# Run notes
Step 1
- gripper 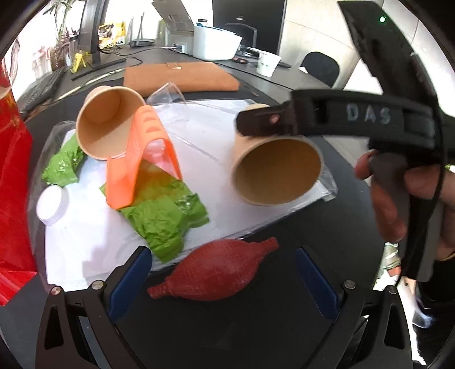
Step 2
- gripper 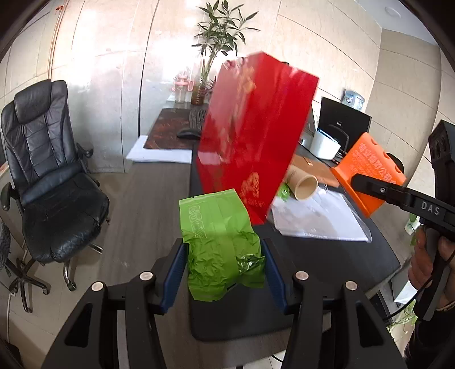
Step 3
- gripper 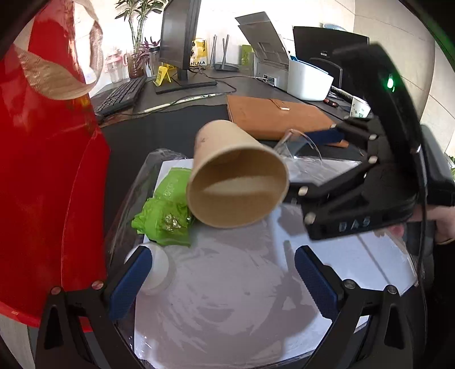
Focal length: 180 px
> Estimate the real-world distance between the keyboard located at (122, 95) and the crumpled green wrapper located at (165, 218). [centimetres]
48.7 centimeters
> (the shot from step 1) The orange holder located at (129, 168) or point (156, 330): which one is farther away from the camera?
The orange holder located at (129, 168)
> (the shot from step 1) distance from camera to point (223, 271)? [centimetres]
9.5 centimeters
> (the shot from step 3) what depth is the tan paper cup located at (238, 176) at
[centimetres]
17.4 centimeters
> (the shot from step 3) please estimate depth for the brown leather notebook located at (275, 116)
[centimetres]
26.3 centimeters
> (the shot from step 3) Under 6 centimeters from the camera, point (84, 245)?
Nope
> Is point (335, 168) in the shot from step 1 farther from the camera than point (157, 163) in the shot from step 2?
Nope
